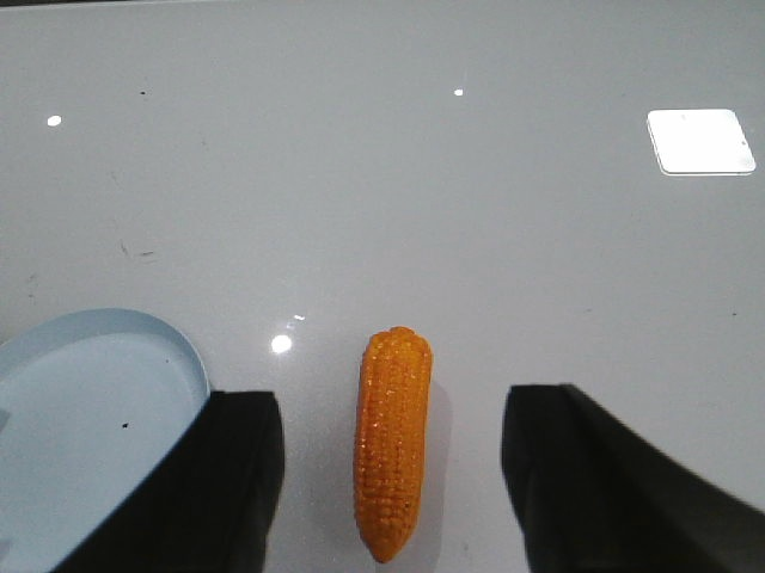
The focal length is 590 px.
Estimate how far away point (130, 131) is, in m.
0.576
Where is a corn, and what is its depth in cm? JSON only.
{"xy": [389, 460], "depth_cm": 32.9}
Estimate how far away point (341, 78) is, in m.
0.606
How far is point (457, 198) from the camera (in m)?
0.496
